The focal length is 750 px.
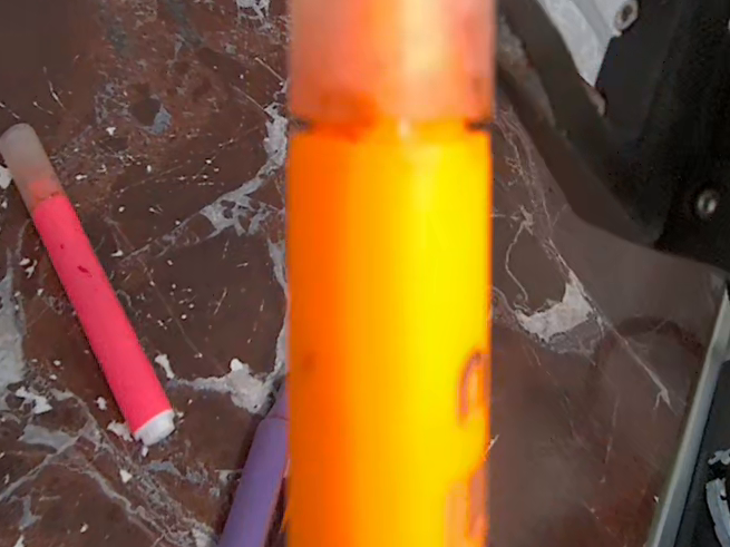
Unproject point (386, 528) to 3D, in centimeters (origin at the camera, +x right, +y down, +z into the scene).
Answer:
(0.2, 1.5, 5.4)

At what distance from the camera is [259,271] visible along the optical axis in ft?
1.154

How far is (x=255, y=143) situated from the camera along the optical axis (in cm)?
38.7

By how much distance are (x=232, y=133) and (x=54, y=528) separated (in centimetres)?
18.8

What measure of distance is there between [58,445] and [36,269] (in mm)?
65

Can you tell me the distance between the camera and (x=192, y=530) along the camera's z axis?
0.288m

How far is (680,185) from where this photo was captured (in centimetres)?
15.0

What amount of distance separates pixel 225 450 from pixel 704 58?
0.225 m

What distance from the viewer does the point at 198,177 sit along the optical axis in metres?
0.360

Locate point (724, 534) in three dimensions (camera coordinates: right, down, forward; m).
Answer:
(0.178, 0.116, 0.393)

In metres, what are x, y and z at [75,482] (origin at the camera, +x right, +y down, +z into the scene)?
(-0.098, 0.063, 0.277)

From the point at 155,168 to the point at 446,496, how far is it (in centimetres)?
32.0

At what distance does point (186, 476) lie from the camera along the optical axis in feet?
0.968

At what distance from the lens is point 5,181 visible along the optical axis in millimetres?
314

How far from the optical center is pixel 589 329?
437 millimetres

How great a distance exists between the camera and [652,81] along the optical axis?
14.4cm
